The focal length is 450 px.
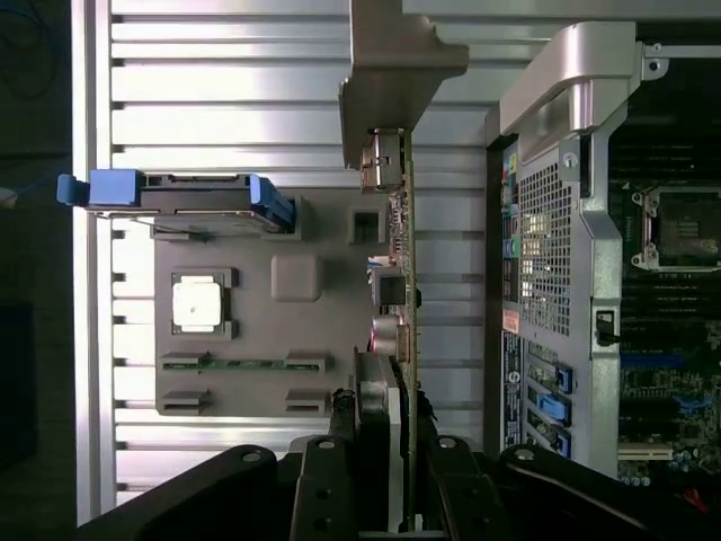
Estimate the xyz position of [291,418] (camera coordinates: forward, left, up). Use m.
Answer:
(0.413, 0.064, -0.133)

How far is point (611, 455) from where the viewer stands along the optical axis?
24.4 centimetres

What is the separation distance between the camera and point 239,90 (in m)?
0.410

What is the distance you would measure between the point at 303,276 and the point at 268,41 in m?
0.266

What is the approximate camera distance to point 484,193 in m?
0.396

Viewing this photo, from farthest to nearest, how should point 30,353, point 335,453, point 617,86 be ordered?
point 30,353, point 617,86, point 335,453

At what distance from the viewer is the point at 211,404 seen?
40.8 centimetres

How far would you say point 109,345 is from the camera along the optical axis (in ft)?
1.360

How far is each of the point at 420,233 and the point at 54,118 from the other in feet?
4.407

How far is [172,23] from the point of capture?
0.411 m

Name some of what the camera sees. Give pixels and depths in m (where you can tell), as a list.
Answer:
- gpu (404,258)
- tray (295,277): 0.266 m

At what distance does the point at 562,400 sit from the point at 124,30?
48.5 centimetres

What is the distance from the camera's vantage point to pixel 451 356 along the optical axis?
413mm

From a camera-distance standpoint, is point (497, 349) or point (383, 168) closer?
point (383, 168)

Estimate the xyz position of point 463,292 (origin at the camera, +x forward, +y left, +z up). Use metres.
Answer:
(0.412, -0.096, -0.016)

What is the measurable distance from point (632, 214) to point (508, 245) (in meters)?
0.118

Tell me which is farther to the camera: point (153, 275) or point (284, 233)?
point (153, 275)

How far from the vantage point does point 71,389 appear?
1279 millimetres
